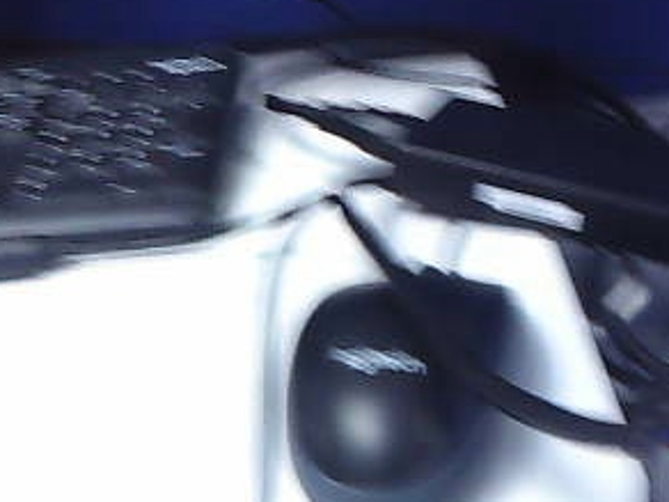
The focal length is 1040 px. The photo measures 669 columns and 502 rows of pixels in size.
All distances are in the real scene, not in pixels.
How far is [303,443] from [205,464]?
0.132ft

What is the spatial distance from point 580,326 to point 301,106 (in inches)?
7.00

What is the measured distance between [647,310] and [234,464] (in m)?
0.164

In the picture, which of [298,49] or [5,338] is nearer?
[5,338]

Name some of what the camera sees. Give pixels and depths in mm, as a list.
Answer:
- black mouse [395,404]: 257 mm
- power brick [567,170]: 389 mm

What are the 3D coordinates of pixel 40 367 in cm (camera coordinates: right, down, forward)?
(-9.7, 3.9, 34.0)

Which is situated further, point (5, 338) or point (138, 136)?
point (138, 136)

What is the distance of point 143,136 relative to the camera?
450mm

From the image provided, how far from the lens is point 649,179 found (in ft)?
1.275

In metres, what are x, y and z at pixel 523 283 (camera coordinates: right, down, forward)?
(0.065, 0.011, 0.360)

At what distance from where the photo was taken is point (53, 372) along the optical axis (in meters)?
0.337

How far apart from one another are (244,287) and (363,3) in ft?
0.984

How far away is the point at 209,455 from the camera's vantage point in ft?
0.957

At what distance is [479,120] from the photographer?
0.423m

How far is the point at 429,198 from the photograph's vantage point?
39.7 cm

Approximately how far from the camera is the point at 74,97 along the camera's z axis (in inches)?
19.23

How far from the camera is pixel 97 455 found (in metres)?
0.297

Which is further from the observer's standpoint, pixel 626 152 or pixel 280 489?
pixel 626 152
